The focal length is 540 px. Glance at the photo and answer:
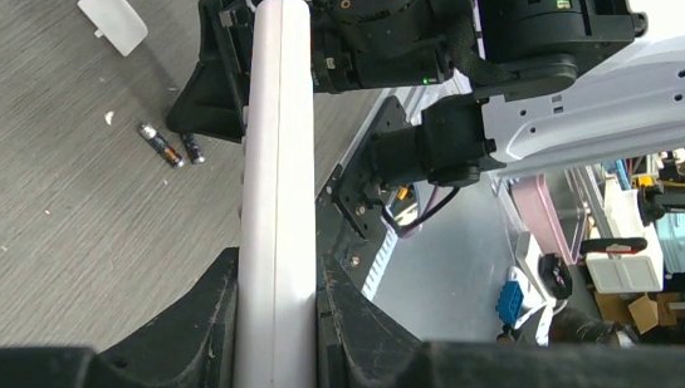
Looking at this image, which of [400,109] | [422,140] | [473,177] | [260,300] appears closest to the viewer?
[260,300]

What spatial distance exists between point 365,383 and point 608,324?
3.662 metres

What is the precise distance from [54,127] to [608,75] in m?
0.430

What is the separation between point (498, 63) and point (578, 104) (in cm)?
21.6

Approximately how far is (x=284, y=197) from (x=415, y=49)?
8.32 inches

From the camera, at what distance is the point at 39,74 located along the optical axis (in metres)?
0.333

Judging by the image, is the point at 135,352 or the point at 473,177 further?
the point at 473,177

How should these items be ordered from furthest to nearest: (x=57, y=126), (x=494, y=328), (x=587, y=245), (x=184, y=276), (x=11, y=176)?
(x=587, y=245)
(x=494, y=328)
(x=184, y=276)
(x=57, y=126)
(x=11, y=176)

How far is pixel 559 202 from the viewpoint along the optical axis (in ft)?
3.636

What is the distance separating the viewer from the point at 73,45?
0.356 metres

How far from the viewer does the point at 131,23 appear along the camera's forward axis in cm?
39.6

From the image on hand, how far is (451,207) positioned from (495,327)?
0.202 metres

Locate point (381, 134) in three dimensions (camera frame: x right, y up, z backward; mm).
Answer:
(43, 68, -635)

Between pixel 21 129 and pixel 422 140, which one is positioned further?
pixel 422 140

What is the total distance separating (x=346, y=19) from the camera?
25.8cm

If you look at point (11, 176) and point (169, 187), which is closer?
point (11, 176)

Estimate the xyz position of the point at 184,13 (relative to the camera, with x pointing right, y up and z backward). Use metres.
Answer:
(-0.134, 0.152, -0.444)

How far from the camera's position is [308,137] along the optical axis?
133 mm

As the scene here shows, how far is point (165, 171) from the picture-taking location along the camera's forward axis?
1.322 feet

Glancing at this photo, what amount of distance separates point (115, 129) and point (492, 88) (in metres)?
0.252

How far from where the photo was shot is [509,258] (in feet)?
3.081

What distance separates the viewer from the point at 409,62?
318mm

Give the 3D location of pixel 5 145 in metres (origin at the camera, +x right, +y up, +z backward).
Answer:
(-0.205, 0.030, -0.309)
